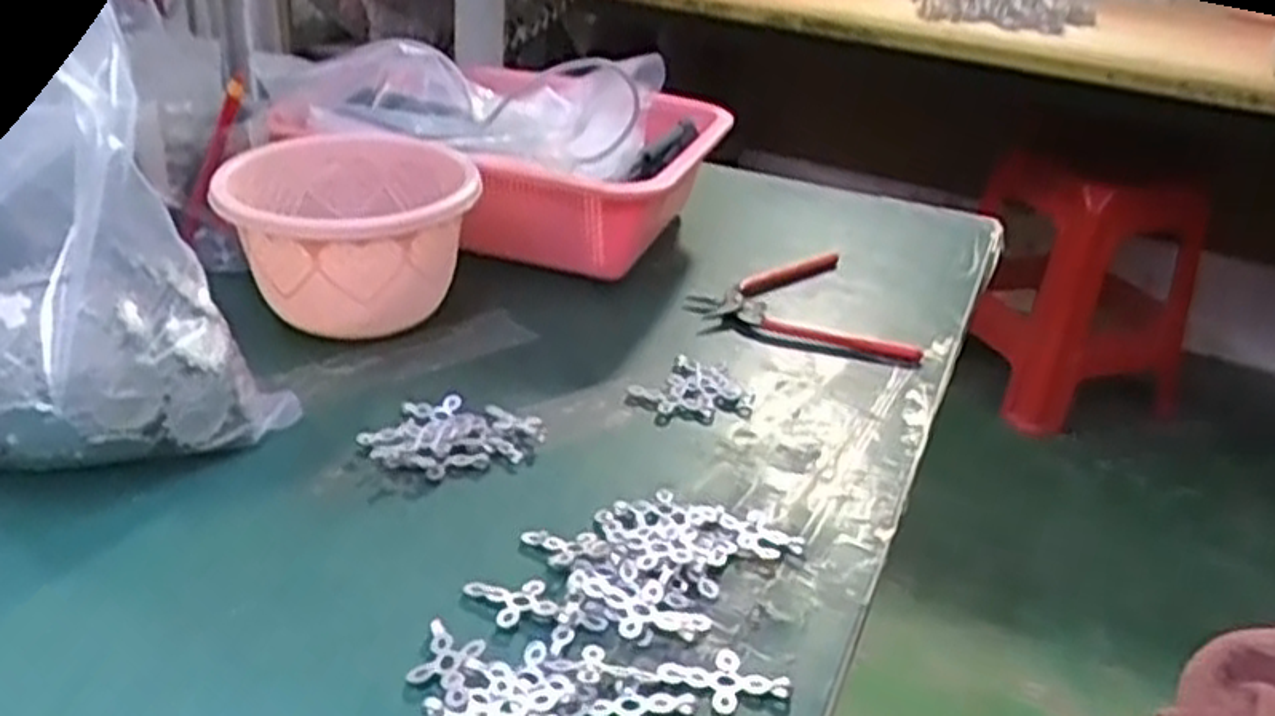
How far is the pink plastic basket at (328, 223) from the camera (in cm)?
62.5
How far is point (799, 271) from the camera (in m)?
0.664
